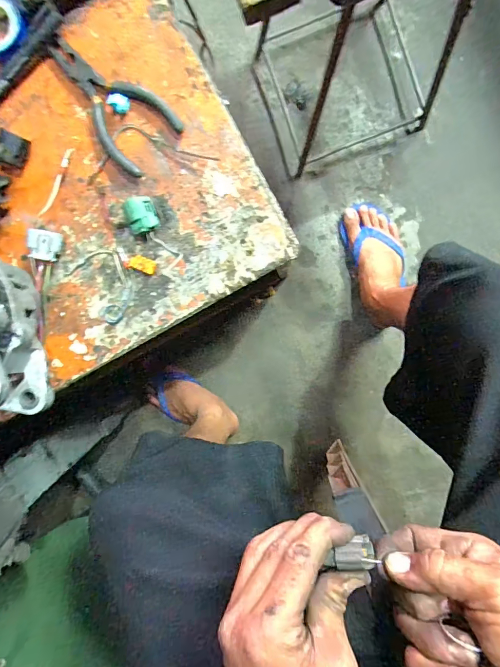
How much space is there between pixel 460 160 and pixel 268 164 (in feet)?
1.269

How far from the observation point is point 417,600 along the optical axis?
0.239 meters

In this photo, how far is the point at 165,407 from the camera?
85.1 centimetres

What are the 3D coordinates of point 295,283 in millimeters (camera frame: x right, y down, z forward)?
(98, -106, 835)

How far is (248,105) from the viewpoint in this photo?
80.2 centimetres

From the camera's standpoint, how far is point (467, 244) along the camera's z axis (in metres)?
0.788

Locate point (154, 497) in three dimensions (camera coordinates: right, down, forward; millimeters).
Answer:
(-231, 394, 941)

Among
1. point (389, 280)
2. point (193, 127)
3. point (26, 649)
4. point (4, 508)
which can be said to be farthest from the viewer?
point (26, 649)

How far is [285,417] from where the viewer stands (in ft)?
2.901

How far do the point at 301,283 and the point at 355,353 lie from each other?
0.647 ft

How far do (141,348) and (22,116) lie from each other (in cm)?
48.7

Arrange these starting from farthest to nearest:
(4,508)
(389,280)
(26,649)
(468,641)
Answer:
(26,649) > (389,280) > (4,508) > (468,641)

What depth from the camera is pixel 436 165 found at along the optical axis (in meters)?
0.790

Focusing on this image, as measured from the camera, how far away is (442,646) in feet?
0.727

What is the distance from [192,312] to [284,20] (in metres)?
0.668

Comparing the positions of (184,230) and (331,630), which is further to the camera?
(184,230)

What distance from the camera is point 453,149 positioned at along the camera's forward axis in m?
0.781

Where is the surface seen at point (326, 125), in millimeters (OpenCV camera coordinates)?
(156, -425, 798)

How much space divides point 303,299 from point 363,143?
0.339m

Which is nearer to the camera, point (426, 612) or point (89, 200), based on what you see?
point (426, 612)

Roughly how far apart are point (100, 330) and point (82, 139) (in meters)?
0.177

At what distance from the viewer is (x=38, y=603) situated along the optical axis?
2.697 ft

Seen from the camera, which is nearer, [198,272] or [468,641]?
[468,641]
